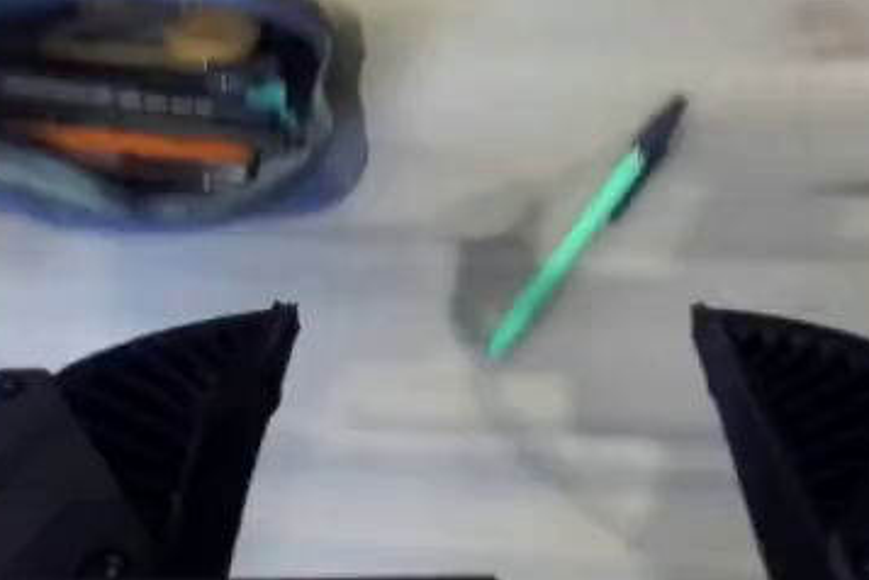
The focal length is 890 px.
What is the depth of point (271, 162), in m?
0.395
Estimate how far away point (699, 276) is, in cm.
40.5
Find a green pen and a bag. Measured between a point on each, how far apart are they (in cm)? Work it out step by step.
Green pen: at (612, 198), depth ≈ 39.7 cm
Bag: at (81, 88), depth ≈ 39.5 cm
Difference across the image ≈ 24.1 cm
Depth difference = 39.7 − 39.5 = 0.2 cm
Distance = √(difference across the image² + depth difference²) = √(24.1² + 0.2²) = 24.1 cm
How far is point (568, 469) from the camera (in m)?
0.415
